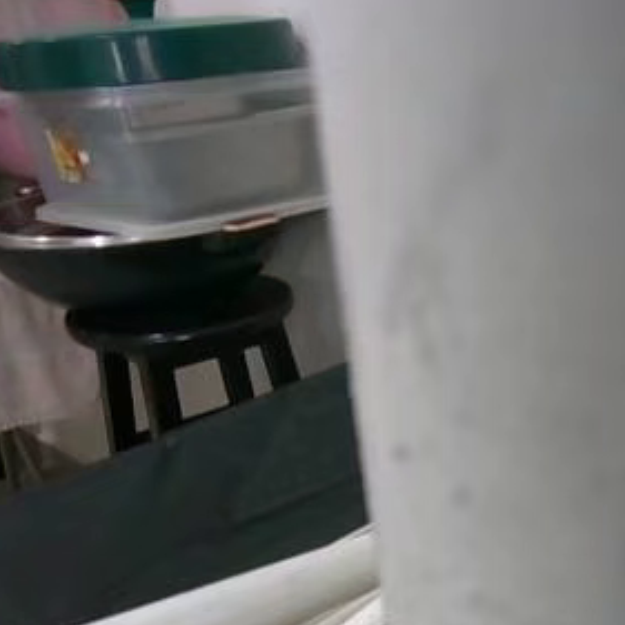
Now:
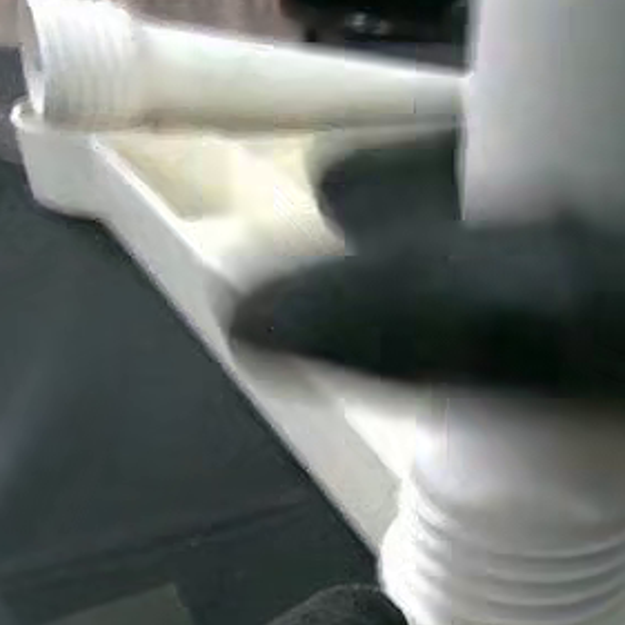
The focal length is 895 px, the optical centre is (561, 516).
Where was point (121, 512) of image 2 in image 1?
out of view
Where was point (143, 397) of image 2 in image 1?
out of view
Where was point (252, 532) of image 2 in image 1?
out of view
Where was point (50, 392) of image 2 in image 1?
out of view
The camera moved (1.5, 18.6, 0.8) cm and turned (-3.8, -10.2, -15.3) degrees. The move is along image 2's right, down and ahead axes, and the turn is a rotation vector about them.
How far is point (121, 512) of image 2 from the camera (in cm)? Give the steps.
In image 1: out of view, so can't triangulate
Depth by eye ≈ 24.2 cm
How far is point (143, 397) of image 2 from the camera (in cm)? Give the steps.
In image 1: out of view, so can't triangulate
Depth by eye ≈ 28.2 cm
